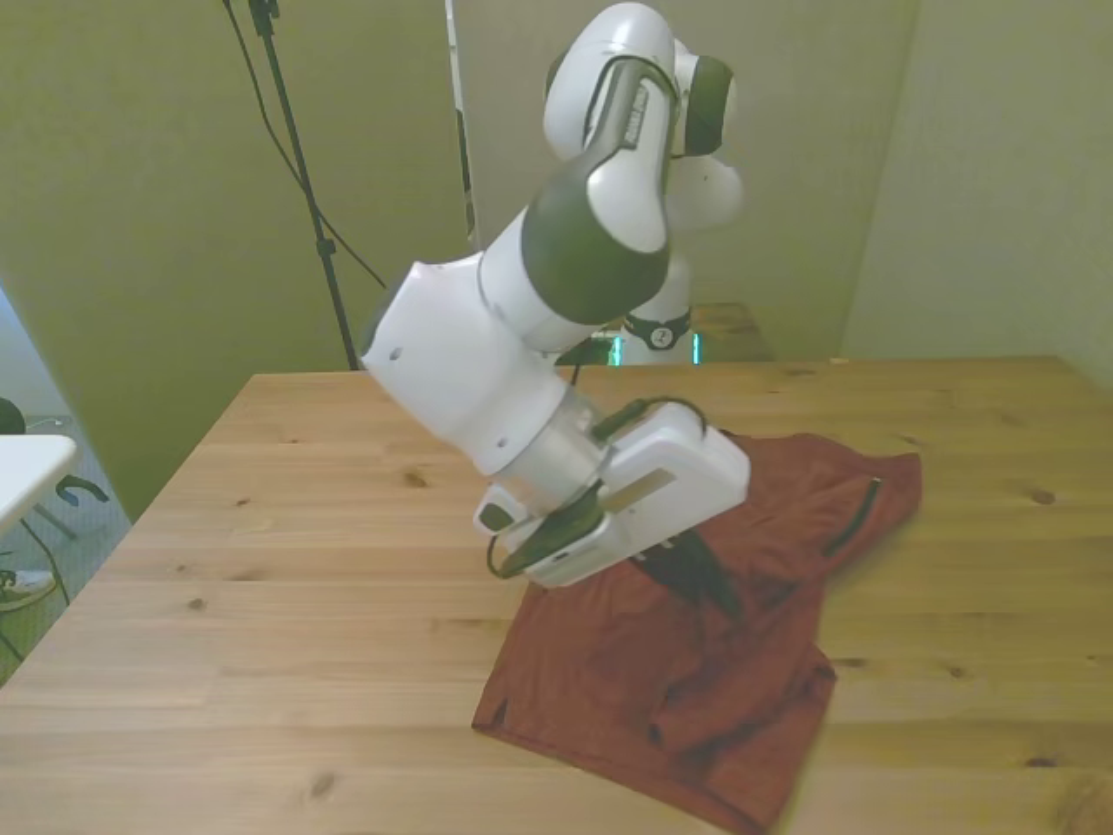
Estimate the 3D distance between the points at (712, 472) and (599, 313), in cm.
12.3
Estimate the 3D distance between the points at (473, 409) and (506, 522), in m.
0.111
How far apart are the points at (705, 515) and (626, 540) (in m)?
0.066
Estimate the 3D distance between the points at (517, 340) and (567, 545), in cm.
16.9
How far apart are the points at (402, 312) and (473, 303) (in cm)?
4.7
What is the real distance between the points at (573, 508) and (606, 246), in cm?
17.8
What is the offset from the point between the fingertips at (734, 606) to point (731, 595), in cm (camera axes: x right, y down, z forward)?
-0.7, -1.2, -1.5
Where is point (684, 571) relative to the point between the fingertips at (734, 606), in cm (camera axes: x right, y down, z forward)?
-4.4, -3.3, -2.6
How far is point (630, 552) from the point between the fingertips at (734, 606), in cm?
10.3
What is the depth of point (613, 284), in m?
0.417
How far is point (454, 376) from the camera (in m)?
0.420
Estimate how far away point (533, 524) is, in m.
0.501
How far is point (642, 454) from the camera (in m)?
0.440
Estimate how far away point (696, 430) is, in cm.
43.2
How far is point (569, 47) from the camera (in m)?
0.594
